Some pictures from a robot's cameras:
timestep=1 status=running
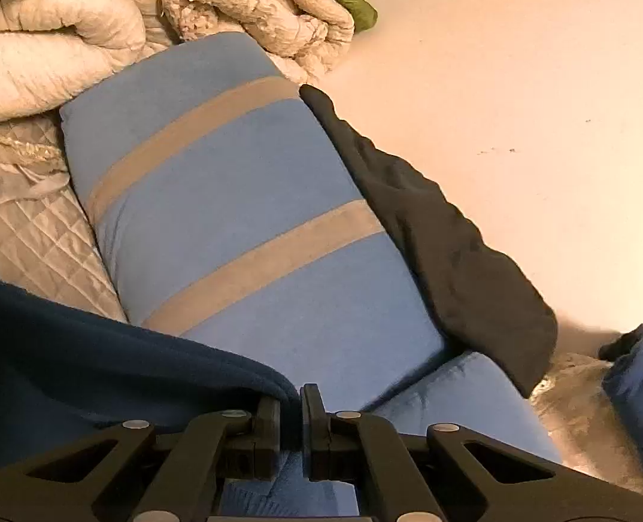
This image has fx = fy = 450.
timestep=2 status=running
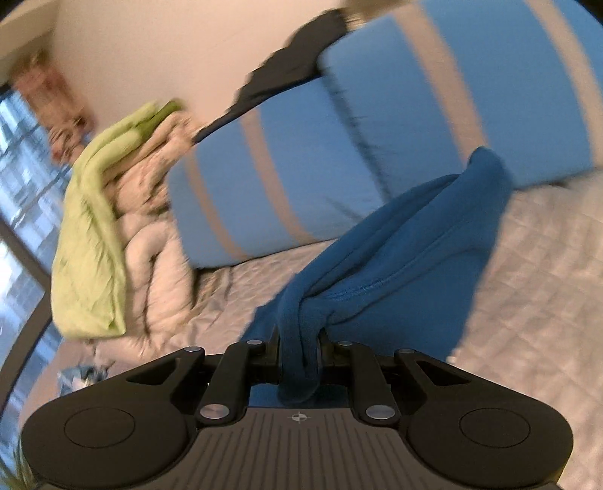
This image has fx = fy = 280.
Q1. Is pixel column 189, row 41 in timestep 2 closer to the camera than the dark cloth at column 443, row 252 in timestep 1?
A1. no

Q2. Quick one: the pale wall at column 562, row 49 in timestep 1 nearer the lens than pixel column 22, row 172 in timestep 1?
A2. no

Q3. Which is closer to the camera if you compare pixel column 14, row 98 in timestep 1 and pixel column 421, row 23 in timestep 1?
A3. pixel column 14, row 98 in timestep 1

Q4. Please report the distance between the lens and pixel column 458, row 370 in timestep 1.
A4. approximately 42.9 centimetres

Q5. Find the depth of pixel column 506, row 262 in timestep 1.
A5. approximately 56.3 centimetres

